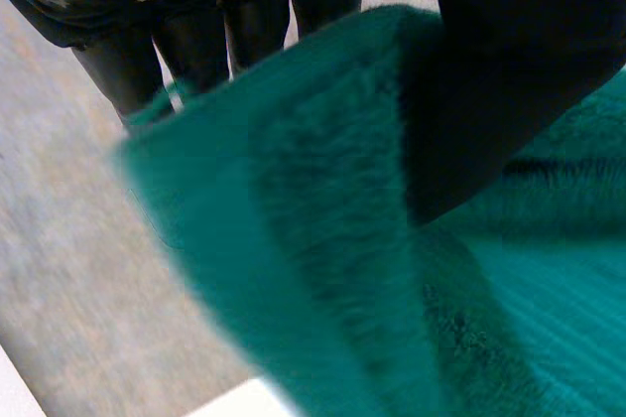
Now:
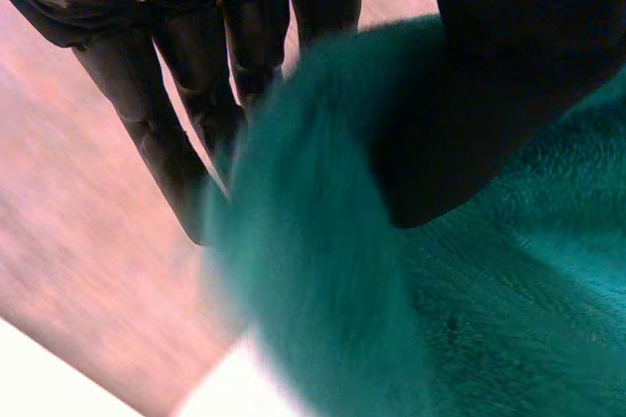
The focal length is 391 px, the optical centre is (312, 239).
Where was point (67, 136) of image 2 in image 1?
[107, 175]
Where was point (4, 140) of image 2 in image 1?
[53, 164]
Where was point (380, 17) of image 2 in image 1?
hidden
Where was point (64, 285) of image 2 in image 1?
[51, 303]
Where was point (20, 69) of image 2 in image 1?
[90, 113]
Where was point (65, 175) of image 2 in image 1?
[92, 207]
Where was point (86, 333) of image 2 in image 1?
[53, 354]
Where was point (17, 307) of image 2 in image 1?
[1, 311]
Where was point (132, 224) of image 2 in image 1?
[133, 267]
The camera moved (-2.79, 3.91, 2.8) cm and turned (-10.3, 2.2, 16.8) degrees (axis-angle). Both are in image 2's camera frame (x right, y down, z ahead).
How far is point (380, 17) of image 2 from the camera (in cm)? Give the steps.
Match in image 1: hidden, so can't triangulate
Depth by eye ≈ 60.6 cm
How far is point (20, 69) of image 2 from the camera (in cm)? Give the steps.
Match in image 1: (90, 113)
Lens distortion: small
Corrected for the turn = (90, 113) rotated by (10.3, -2.2, -16.8) degrees = (15, 107)
Shift in y = 107 − 69 = 38 px
Pixels from centre = 107 − 239 = -132 px
Depth = (focal length × move down − pixels from centre × move ahead) / shift = (391 × 3.91 − (-132) × 2.8) / 38 = (1528.81 − (-369.6)) / 38 = 1898.41 / 38 = 50.0 cm
